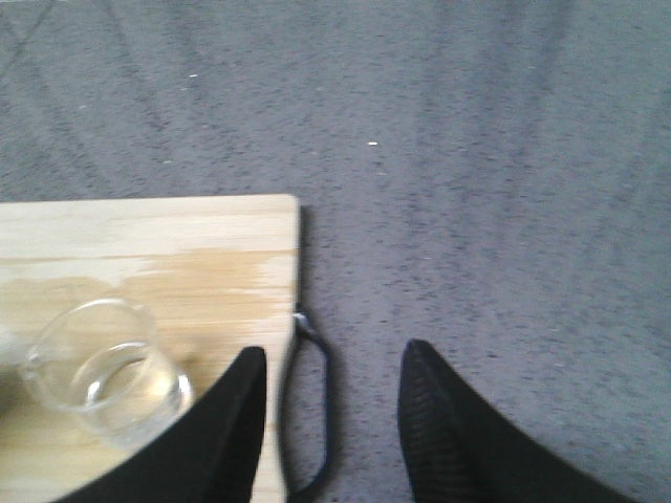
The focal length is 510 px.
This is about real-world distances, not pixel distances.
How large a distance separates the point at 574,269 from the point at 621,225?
1.99 inches

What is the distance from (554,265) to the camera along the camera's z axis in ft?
1.008

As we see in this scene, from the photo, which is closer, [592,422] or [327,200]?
[592,422]

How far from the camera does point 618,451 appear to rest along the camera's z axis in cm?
23.8

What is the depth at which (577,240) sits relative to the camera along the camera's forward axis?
31.8 centimetres

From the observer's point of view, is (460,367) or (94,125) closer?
(460,367)

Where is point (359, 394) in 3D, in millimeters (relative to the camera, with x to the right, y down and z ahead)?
(10, 78, 259)

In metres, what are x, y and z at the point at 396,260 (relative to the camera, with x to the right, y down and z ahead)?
(0.035, 0.012, 0.316)

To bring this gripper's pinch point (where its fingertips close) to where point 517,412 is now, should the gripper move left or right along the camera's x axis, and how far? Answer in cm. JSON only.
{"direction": "right", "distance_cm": 8.6}

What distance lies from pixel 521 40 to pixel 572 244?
0.783 ft

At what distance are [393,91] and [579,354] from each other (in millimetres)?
255

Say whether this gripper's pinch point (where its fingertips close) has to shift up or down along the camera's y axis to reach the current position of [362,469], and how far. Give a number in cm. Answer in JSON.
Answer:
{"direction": "down", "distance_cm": 7.3}

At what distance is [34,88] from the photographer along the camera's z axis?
1.500ft

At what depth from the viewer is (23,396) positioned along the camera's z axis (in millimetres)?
254

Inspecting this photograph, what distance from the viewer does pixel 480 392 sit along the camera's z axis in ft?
0.849

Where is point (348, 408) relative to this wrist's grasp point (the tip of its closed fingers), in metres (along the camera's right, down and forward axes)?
(0.004, 0.051, 0.138)

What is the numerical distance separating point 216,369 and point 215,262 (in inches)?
2.69

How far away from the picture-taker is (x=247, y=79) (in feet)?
1.476

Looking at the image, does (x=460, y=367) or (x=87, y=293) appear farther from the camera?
(x=87, y=293)

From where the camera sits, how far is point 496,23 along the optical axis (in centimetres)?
48.8

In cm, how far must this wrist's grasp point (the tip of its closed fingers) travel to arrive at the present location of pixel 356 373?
15.5

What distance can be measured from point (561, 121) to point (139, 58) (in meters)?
0.373

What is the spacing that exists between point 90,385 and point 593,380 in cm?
24.7

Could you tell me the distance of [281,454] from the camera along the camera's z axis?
23.2 centimetres

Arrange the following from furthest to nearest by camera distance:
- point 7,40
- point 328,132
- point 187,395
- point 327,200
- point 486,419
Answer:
point 7,40 > point 328,132 > point 327,200 > point 187,395 > point 486,419

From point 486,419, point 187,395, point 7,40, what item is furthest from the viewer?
point 7,40

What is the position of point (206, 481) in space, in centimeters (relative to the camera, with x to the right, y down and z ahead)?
(-1.7, 3.1, 6.6)
